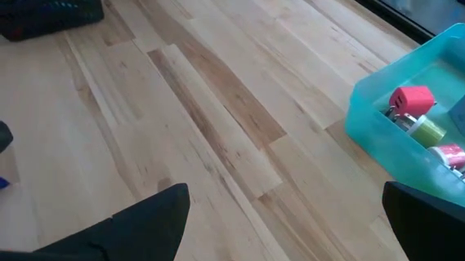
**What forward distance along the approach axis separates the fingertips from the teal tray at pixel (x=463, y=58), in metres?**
around 0.334 metres

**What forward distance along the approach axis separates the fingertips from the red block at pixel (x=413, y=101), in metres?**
around 0.235 metres

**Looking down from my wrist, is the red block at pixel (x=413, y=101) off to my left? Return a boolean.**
false

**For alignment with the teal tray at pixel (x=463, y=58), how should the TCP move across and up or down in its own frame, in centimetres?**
29.5 centimetres right, 4.2 centimetres up

